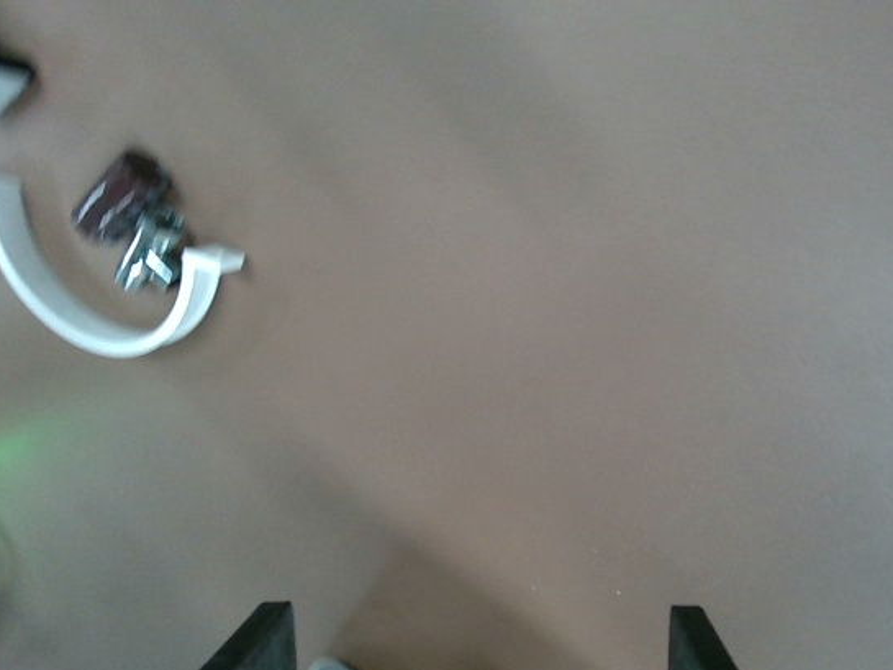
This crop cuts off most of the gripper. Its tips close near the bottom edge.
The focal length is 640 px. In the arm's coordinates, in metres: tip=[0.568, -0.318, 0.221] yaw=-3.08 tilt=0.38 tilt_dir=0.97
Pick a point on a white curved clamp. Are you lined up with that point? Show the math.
White curved clamp: at (36, 285)
Going straight down, the gripper lands at: (595, 363)
Gap right in the picture: about -0.382 m
Gap up in the picture: about 0.038 m
Picture right, in the arm's axes = (cos(yaw), sin(yaw)) = (cos(-3.08), sin(-3.08)) = (-0.998, -0.062)
Picture up, in the arm's axes = (-sin(yaw), cos(yaw)) = (0.062, -0.998)
Move = gap right * picture right + gap up * picture up = -0.382 * (-0.998, -0.062) + 0.038 * (0.062, -0.998) = (0.384, -0.014) m
Target = tip + move = (0.568, -0.318) + (0.384, -0.014) = (0.952, -0.332) m
Length of the move = sqrt(0.384^2 + (-0.014)^2) = 0.384 m
Lined up (within 0.02 m)? 0.384 >= 0.02, so no
